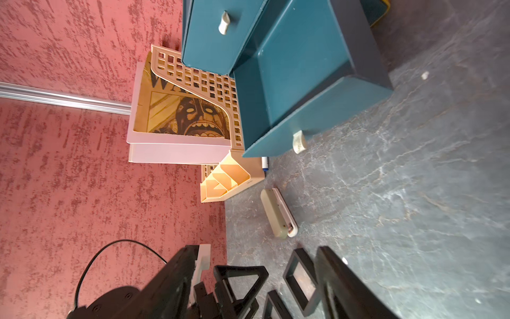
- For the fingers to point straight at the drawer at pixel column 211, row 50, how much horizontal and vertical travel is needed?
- left: 61 mm and up: 101 mm
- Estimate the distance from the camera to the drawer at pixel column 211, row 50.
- 261 mm
